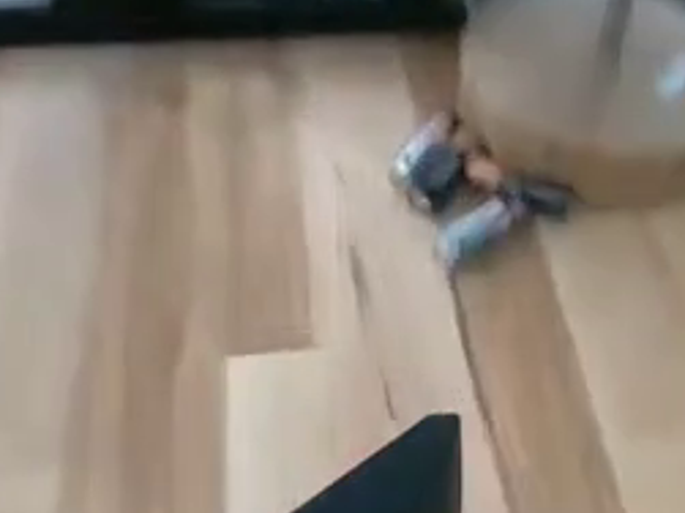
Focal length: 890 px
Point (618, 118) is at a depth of 386 mm.
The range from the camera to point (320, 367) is 335 mm.
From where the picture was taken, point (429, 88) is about 445 mm away.
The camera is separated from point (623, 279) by 354 mm.
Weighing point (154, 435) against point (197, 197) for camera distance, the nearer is point (154, 435).
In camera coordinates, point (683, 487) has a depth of 288 mm.
